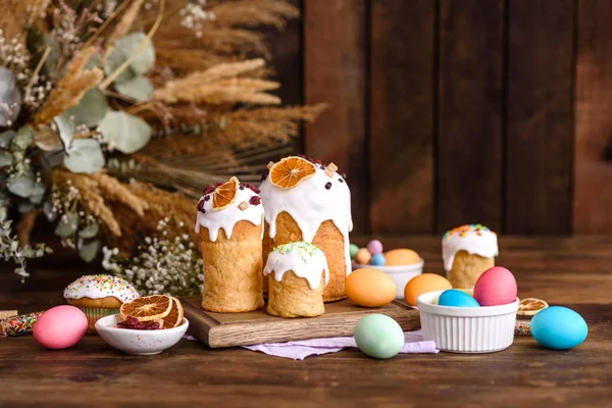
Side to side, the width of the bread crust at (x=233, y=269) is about 0.06m.
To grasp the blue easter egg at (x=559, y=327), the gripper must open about 0.06m.
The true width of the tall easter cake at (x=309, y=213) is 0.10m.
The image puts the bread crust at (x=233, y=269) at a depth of 1.29m.
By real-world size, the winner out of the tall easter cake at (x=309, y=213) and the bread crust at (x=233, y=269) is the tall easter cake.
